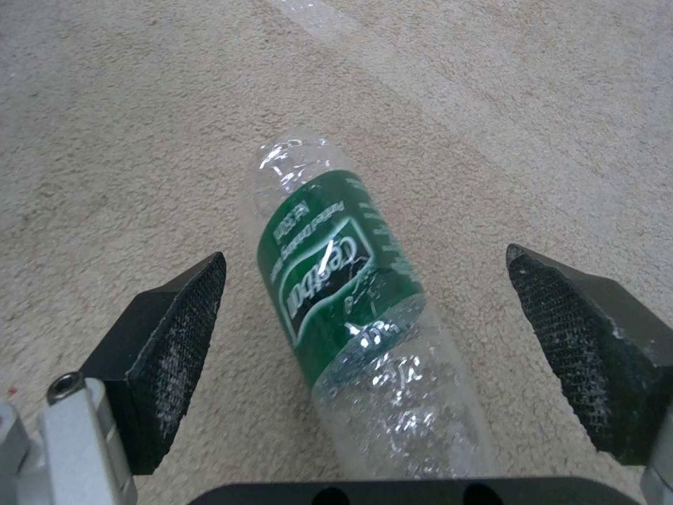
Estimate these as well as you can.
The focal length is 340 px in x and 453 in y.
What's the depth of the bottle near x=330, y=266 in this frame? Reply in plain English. I'd estimate 5.0 inches.
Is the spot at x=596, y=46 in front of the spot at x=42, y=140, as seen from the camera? No.
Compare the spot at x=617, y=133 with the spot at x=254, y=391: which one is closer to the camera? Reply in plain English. the spot at x=254, y=391
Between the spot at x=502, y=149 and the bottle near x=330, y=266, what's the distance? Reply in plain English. ~7.5 inches
